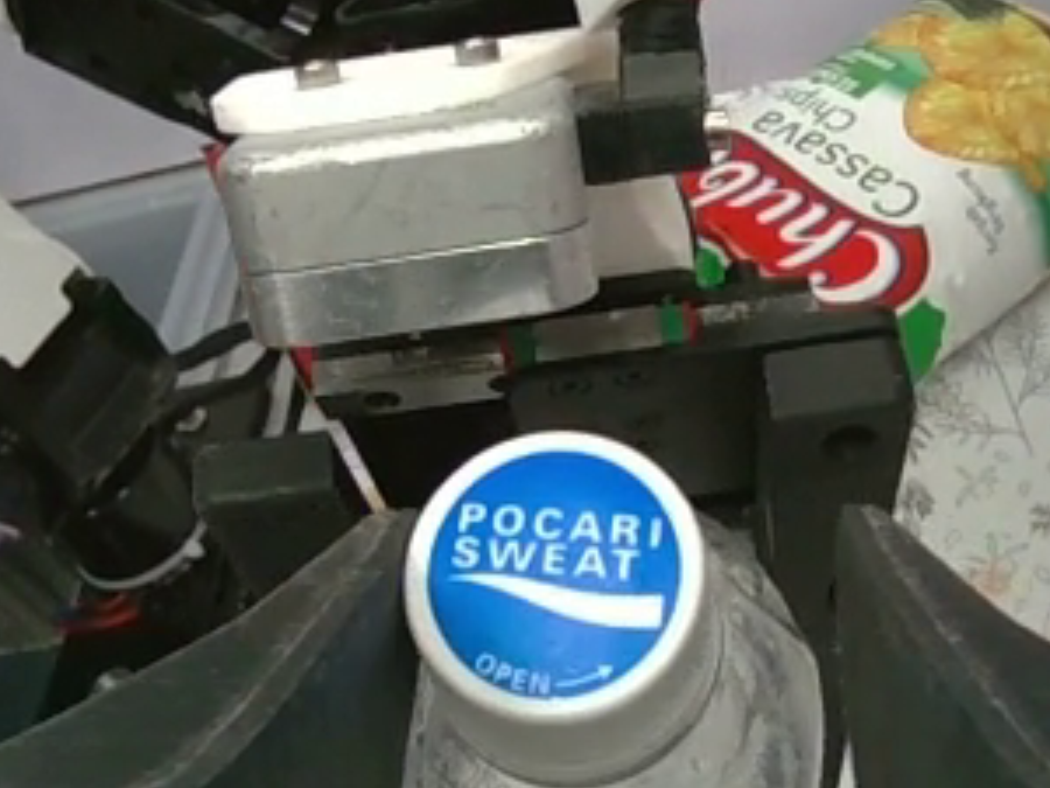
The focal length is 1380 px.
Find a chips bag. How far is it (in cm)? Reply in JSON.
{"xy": [932, 173], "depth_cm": 54.1}
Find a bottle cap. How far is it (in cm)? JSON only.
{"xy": [565, 642], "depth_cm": 12.4}
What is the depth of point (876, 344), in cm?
20.5
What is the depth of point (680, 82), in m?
0.162
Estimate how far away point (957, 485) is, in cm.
53.4
